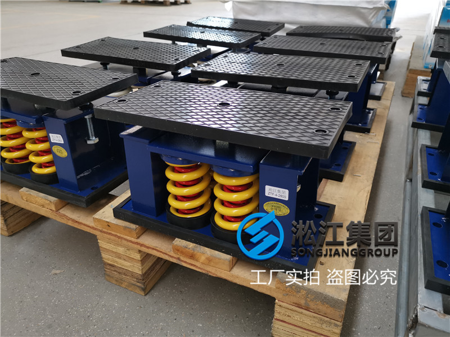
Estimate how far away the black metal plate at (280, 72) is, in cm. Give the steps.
Edges: (197, 65), (364, 78)
True size ≈ 42.4 cm
Size in the image = √((364 - 197)² + (78 - 65)²) = 168 px
Focal length ≈ 350 px
Depth = focal length · true size / size in the image = 350 · 42.4 / 168 = 88.3 cm
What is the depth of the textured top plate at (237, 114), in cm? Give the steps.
Edges: (94, 106), (338, 136)
True size ≈ 43.2 cm
Size in the image = √((338 - 94)² + (136 - 106)²) = 246 px
Depth = focal length · true size / size in the image = 350 · 43.2 / 246 = 61.5 cm
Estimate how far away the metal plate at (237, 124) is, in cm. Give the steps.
Edges: (98, 105), (339, 136)
True size ≈ 42.6 cm
Size in the image = √((339 - 98)² + (136 - 105)²) = 243 px
Depth = focal length · true size / size in the image = 350 · 42.6 / 243 = 61.4 cm
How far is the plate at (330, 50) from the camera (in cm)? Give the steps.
Edges: (254, 45), (389, 54)
True size ≈ 44.3 cm
Size in the image = √((389 - 254)² + (54 - 45)²) = 135 px
Depth = focal length · true size / size in the image = 350 · 44.3 / 135 = 114.9 cm
